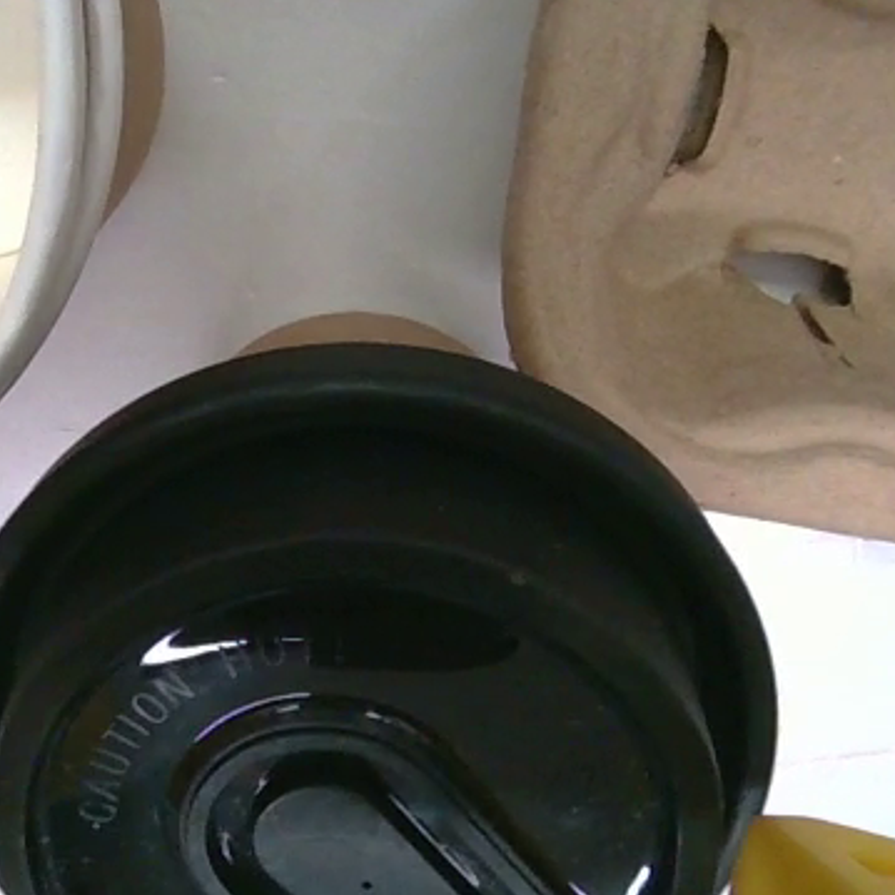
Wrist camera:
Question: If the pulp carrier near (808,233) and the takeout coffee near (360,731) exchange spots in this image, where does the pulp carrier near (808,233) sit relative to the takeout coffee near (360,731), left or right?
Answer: left

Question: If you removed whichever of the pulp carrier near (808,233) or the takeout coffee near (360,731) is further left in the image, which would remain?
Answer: the pulp carrier

